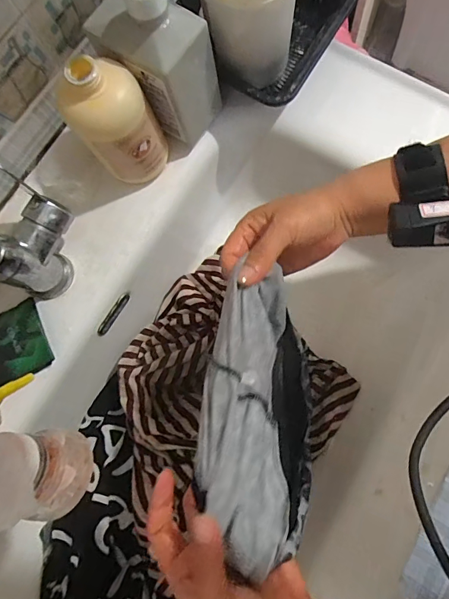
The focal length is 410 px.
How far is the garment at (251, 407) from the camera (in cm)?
33.8
